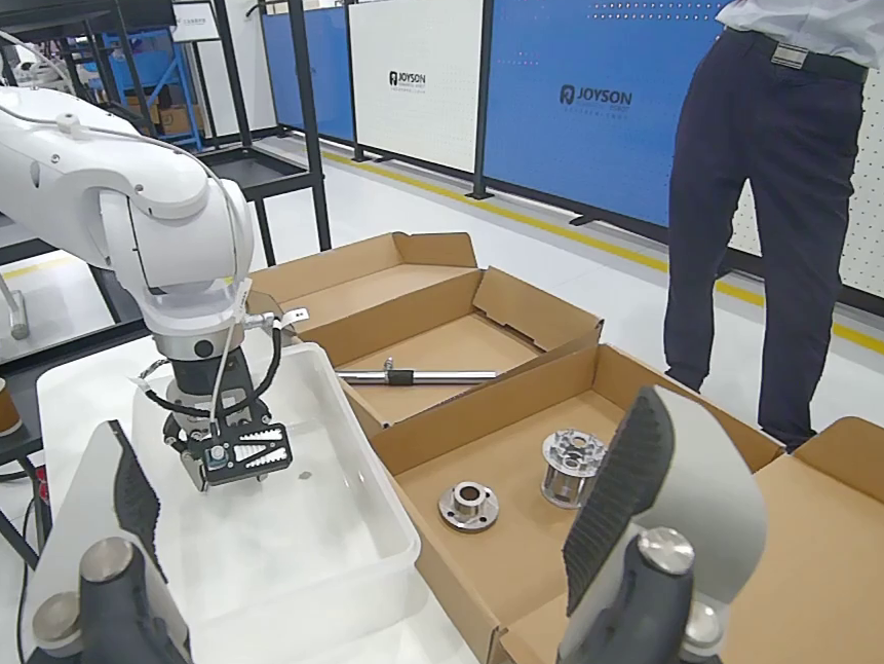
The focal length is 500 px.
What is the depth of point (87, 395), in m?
0.61
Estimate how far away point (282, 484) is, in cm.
48.7
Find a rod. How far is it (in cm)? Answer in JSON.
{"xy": [419, 376], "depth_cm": 62.5}
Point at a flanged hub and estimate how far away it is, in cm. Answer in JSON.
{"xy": [467, 504], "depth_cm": 45.5}
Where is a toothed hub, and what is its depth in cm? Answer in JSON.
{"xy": [571, 452], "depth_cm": 44.5}
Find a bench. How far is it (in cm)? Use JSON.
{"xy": [368, 640], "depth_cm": 36.8}
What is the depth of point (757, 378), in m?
1.48
